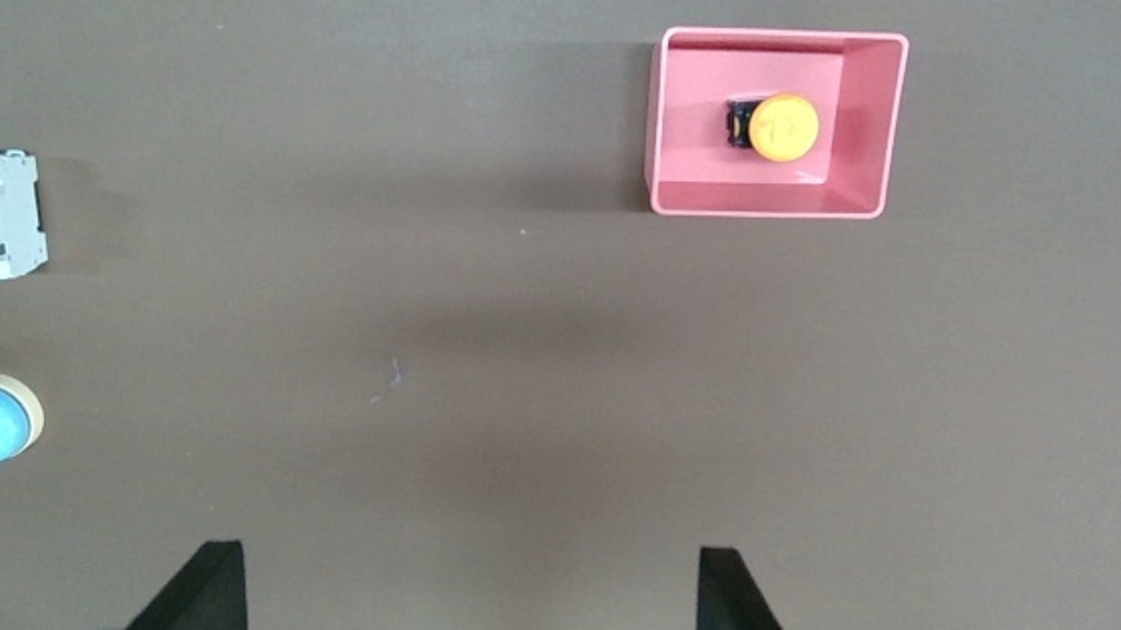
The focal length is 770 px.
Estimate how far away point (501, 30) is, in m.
0.502
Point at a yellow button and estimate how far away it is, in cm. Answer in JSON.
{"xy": [784, 122], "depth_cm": 44.6}
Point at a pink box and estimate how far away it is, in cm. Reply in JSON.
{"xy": [846, 72], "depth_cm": 51.0}
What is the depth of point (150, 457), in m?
0.580
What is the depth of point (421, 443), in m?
0.584
